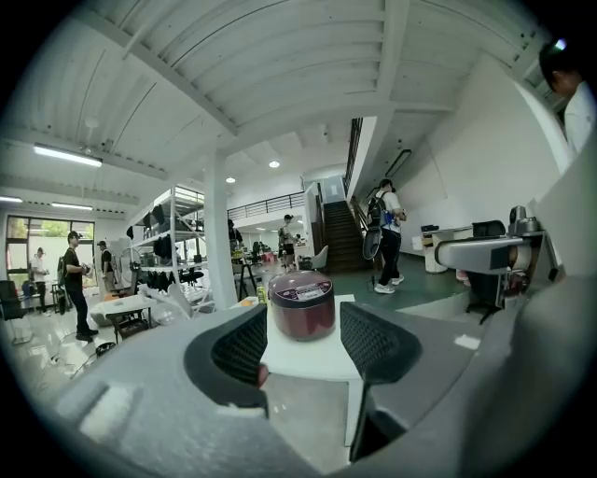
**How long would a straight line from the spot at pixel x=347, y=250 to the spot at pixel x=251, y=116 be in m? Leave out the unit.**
3.77

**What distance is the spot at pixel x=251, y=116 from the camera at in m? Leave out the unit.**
1.48

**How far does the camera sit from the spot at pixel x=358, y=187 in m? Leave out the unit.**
4.15

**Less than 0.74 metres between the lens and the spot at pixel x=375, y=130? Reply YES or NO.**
NO

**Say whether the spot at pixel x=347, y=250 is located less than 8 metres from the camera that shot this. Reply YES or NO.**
YES

